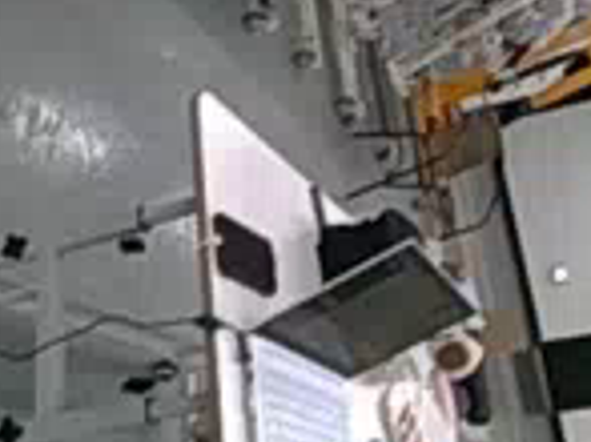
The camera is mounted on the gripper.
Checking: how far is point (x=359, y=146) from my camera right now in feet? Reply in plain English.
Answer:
Approximately 15.6 ft.
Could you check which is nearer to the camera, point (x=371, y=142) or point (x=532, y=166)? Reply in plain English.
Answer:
Point (x=371, y=142) is the nearer one.
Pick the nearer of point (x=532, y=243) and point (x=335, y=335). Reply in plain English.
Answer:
Pretty sure it's point (x=335, y=335).
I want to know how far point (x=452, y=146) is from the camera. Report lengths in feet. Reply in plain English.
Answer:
15.1 ft.
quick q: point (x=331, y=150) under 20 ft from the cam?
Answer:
Yes.
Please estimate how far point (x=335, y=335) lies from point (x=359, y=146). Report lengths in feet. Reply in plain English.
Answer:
11.8 ft or so.
